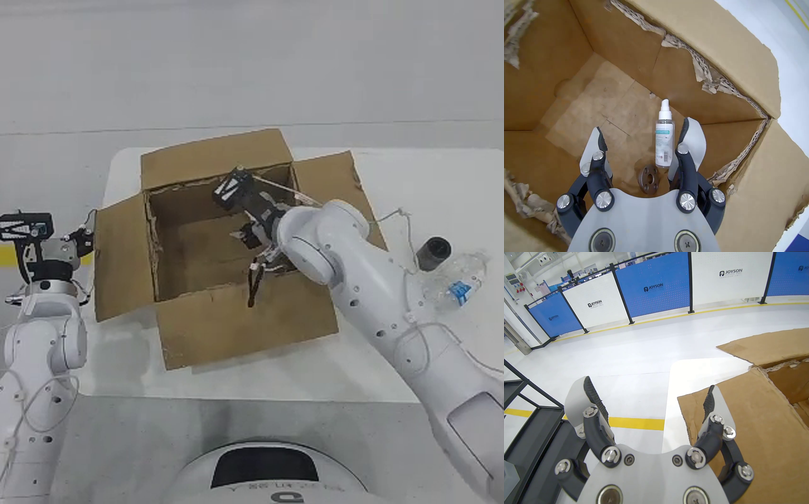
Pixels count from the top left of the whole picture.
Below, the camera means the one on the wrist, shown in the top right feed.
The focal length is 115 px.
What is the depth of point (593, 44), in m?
0.227
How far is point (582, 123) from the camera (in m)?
0.244
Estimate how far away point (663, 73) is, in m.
0.179
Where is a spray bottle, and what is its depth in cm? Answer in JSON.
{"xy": [664, 143], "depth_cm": 22.0}
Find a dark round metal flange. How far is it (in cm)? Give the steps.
Pixel: (648, 178)
Edges: (646, 193), (651, 164)
Span in pixels = √((651 - 646)² + (193 - 164)²) = 29 px
True span ≈ 5.7 cm
Depth = focal length · true span / span in pixels = 115 · 5.7 / 29 = 22.6 cm
